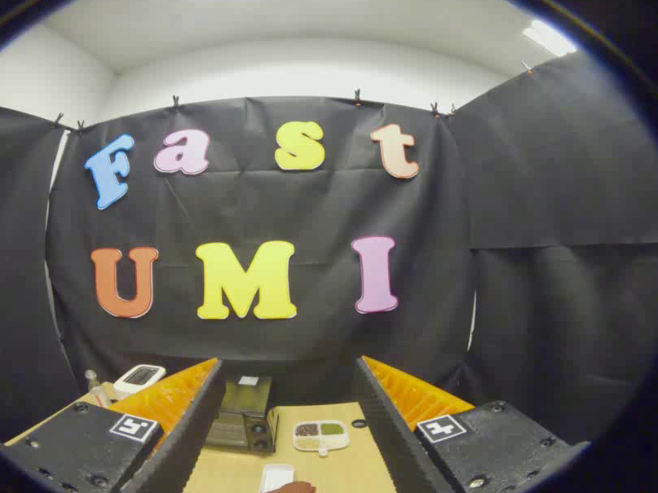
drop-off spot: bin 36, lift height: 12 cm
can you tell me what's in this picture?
a gripper reaches toward a wooden table with a small black oven and a few other items, in front of a black curtain with big colorful letters on it.
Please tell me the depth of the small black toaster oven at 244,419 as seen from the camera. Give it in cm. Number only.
44.3
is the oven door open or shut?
it looks shut
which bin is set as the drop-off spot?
the drop-off spot is bin 36.
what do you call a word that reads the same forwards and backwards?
a palindrome
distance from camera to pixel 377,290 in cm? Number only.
90.9
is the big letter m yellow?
yes, it's yellow
